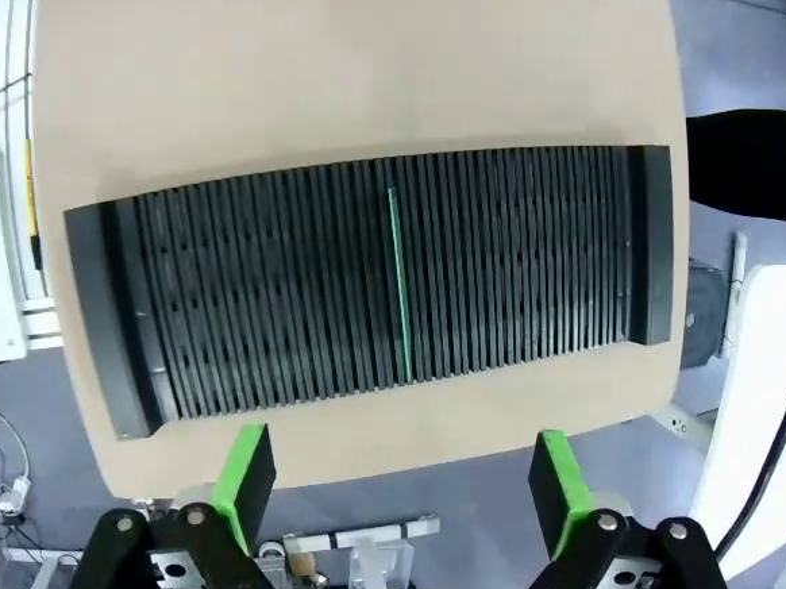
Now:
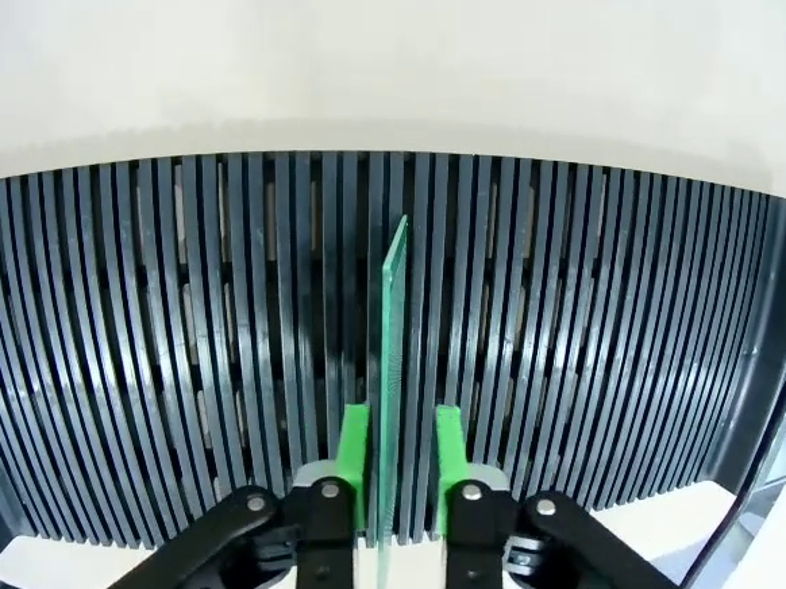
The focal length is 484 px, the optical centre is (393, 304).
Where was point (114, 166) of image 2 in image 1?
[228, 180]
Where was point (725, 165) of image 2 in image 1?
[578, 131]
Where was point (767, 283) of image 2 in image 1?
[624, 200]
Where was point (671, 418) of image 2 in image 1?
[574, 294]
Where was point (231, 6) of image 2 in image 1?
[276, 92]
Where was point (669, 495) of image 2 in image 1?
[605, 366]
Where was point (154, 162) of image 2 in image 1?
[250, 177]
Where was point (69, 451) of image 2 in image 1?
[203, 350]
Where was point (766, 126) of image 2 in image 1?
[608, 100]
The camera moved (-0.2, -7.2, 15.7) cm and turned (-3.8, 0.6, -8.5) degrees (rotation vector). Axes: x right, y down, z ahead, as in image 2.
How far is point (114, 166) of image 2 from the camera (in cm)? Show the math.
Same point in image 1: (228, 180)
Lens distortion: too large to triangulate
Estimated depth: about 14.6 cm
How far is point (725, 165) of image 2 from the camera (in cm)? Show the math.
Same point in image 1: (578, 131)
Lens distortion: too large to triangulate
Estimated depth: about 20.7 cm
